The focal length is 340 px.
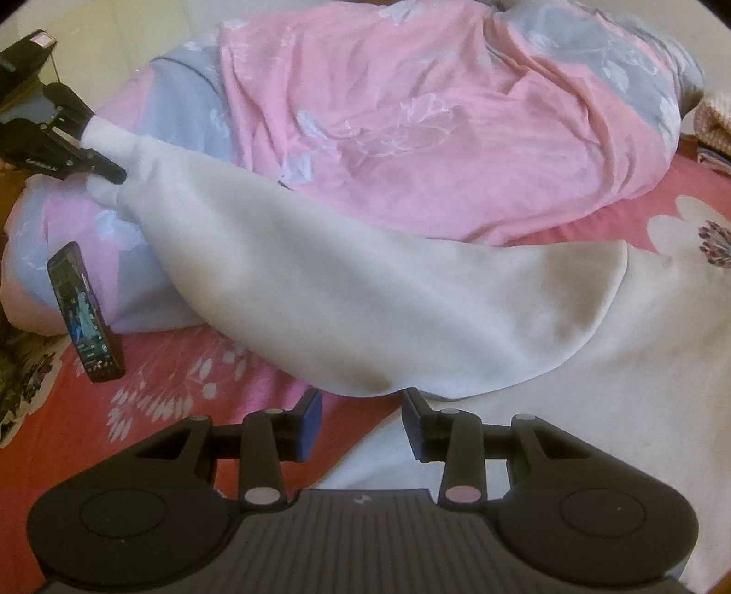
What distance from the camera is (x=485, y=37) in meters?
0.37

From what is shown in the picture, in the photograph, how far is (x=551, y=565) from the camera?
34 millimetres

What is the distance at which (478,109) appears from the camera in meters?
0.30

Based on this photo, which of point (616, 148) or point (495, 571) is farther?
point (616, 148)

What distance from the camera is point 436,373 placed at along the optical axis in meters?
0.16

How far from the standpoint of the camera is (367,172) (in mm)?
317

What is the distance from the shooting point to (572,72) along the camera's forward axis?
314 millimetres

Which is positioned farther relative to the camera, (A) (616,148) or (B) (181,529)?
(A) (616,148)

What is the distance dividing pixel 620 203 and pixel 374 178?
27.6 centimetres

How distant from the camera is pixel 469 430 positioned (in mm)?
82

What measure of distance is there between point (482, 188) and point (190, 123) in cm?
29.6

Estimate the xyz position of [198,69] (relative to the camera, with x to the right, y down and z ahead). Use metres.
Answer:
(-0.211, -0.292, 0.329)

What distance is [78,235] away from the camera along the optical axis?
0.26 m

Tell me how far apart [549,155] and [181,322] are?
0.41m

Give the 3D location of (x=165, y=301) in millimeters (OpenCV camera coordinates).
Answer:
(-198, 2, 301)

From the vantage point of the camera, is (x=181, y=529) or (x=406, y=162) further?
(x=406, y=162)

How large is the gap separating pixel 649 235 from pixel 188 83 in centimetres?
53.5

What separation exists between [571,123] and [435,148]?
176mm

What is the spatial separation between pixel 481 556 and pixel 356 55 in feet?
1.52

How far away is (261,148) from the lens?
313 millimetres

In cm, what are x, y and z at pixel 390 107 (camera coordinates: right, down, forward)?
(2.7, -20.7, 33.5)
